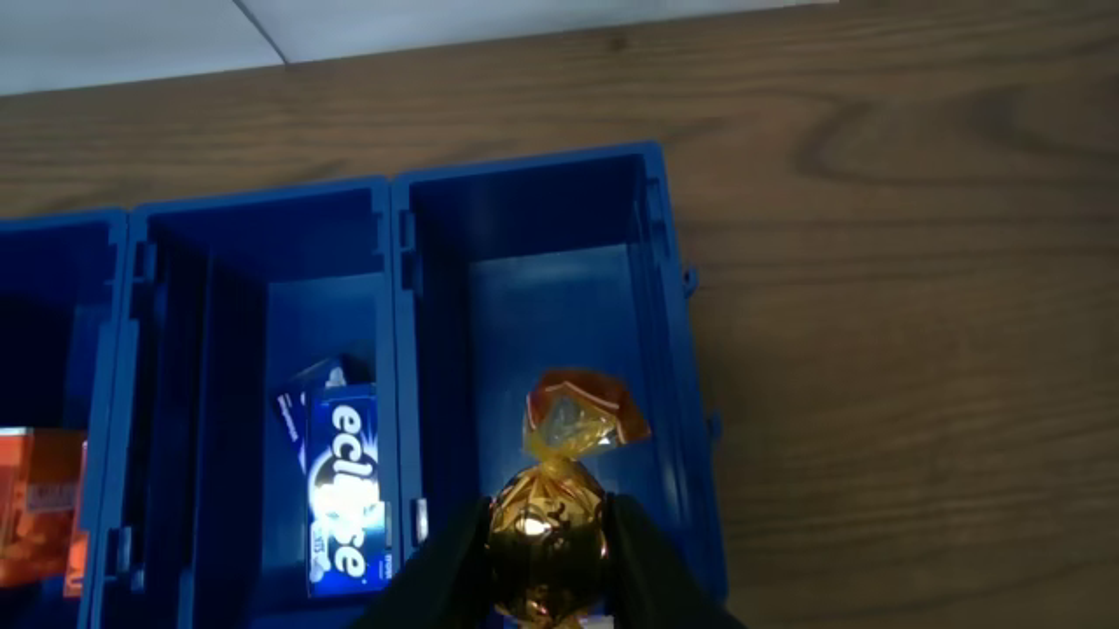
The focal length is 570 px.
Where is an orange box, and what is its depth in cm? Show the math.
Pixel: (41, 451)
Edge pixels: (42, 428), (42, 577)
Apparent span = 577 - 428 = 149 px
Physical span ≈ 6.3 cm
Distance = focal length * physical span / apparent span = 570 * 6.3 / 149 = 24.1 cm
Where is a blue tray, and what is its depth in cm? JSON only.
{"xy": [60, 250], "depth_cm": 23.4}
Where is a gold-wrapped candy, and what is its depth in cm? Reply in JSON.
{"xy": [546, 544], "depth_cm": 8.1}
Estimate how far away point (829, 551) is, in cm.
24.6
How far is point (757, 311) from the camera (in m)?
0.274
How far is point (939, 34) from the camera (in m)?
0.307
